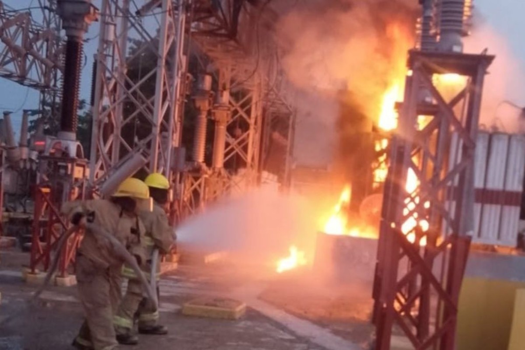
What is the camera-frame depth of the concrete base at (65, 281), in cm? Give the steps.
Edge pixels: (55, 283), (76, 280)
True size across the line of sight ~ 33.1 cm
Apparent size = sqrt((76 - 55)**2 + (283 - 280)**2) = 21 px
Focal length ~ 760 px
Distance from the camera = focal length * true size / apparent size = 760 * 33.1 / 21 = 1197.9 cm
